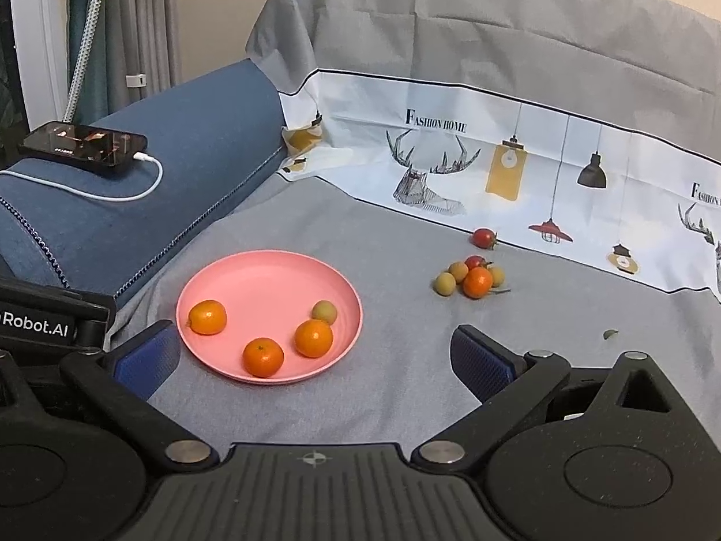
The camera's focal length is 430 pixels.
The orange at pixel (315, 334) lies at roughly 42 centimeters from the camera.
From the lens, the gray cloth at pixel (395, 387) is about 40 centimeters away.
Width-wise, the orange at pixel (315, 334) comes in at 4 centimeters.
